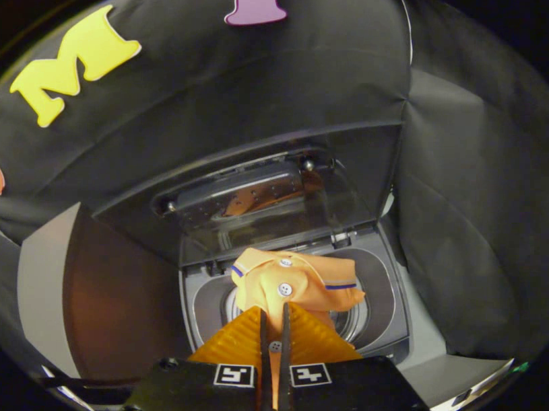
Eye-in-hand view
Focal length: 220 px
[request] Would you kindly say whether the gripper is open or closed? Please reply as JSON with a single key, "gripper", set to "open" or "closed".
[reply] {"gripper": "closed"}
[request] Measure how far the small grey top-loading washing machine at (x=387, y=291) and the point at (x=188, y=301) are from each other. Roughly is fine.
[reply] 0.34 metres
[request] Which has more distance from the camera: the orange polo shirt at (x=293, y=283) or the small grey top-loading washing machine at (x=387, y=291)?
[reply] the small grey top-loading washing machine
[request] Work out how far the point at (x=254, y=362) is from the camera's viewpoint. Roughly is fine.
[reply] 0.07 metres
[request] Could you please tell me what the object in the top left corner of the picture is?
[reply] A yellow letter M
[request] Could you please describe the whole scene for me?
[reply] A gripper with orange fingertips and black-and-white square markers reaches toward an orange garment with pale buttons. The garment lies over the opening of a small grey machine that looks like a top-loading washer, with its see-through lid raised. Dark, creased material surrounds the machine, with a yellow letter M and part of a purple letter on it.
